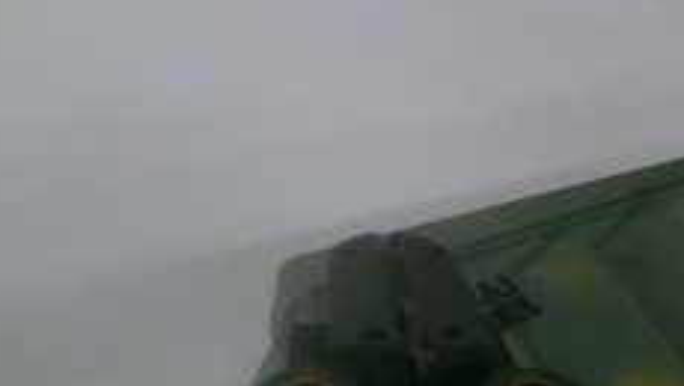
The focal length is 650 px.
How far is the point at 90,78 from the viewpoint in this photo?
221mm

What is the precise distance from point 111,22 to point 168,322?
0.416 ft

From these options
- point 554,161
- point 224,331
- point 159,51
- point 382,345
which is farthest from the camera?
point 554,161

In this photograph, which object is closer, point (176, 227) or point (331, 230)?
point (176, 227)

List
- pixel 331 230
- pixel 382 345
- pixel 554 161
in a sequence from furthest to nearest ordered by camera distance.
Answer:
pixel 554 161 → pixel 331 230 → pixel 382 345

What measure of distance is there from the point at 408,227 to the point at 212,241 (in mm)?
72

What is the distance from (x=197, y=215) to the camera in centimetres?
20.0

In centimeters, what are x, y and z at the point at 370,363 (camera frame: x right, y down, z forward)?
(0.3, 2.1, 7.8)

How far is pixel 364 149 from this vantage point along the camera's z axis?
0.25 m

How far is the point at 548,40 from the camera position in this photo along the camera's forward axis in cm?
36.9

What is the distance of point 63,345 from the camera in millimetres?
158

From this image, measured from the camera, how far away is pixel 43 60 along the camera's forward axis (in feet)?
0.71

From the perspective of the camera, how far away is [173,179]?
8.11 inches

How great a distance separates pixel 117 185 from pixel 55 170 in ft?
0.06

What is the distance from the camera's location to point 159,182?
0.665 ft

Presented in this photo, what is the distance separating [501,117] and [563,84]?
0.06 m

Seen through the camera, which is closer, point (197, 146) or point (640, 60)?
point (197, 146)

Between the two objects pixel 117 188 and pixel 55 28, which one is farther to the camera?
pixel 55 28

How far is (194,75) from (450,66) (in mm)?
128

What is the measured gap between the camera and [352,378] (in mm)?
78

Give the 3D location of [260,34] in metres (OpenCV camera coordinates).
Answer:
(-0.034, -0.065, 0.272)

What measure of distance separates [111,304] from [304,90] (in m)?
0.12

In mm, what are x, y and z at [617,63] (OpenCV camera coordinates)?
(157, -73, 382)
